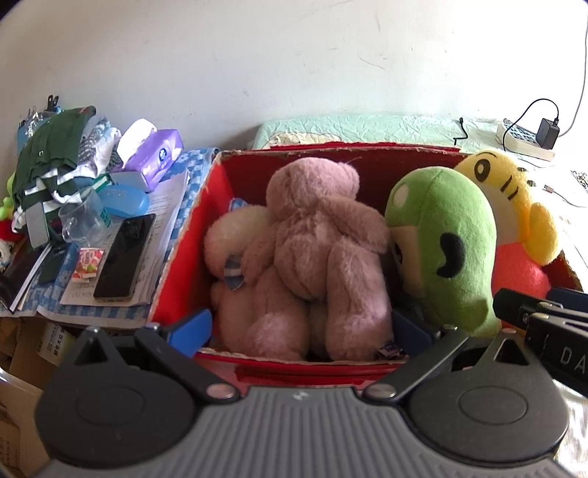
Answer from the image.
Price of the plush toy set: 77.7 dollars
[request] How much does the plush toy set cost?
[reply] 77.7 dollars
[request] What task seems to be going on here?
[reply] A gripper seems to be picking up or putting away plush toys in a red box.
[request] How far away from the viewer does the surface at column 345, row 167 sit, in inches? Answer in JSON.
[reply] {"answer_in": 8.0}
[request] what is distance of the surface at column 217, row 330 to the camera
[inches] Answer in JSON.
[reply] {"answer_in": 8.2}
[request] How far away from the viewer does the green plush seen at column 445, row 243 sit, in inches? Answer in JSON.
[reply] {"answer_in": 5.3}
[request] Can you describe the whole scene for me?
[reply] A red box full of plush toys, including pink bears, a green one and a yellow one, sits in front of a pale wall. To its left is a cluttered surface with a blue checked cloth, a phone, a clear cup, papers and a purple tissue pack. A dark gripper reaches in from the bottom of the view.
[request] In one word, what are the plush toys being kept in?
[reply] Box
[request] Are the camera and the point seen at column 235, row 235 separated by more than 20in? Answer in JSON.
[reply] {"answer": false}
